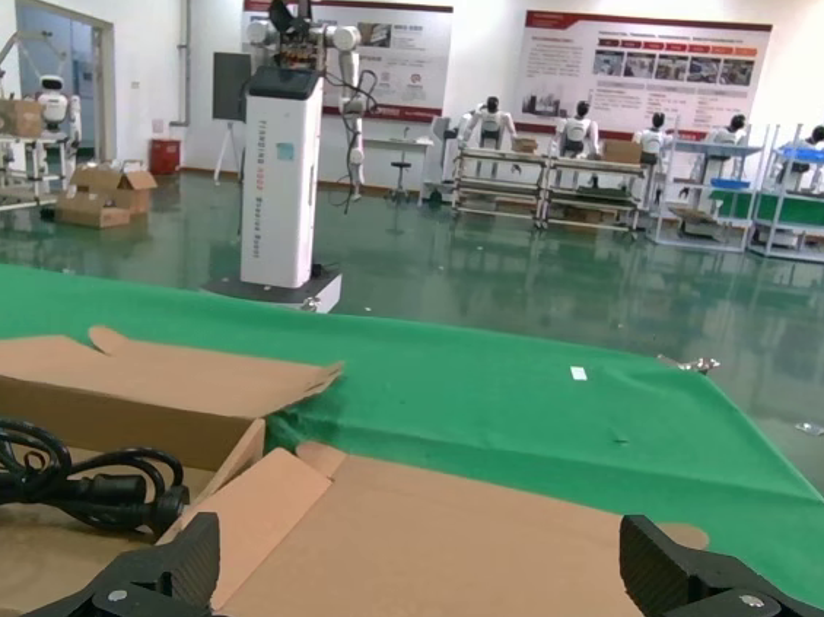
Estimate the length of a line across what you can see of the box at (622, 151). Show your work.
Actual size ~ 36.3 cm
Opposite edges: (603, 149), (641, 154)
Apparent size = sqrt((641 - 603)**2 + (154 - 149)**2) = 38 px
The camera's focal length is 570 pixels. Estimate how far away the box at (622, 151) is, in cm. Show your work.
Distance from the camera = focal length * actual size / apparent size = 570 * 36.3 / 38 = 544.5 cm
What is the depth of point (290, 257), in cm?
264.1
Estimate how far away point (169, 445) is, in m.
0.461
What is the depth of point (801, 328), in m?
3.572
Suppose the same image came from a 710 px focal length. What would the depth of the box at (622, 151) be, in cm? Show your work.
Distance from the camera = focal length * actual size / apparent size = 710 * 36.3 / 38 = 678.2 cm
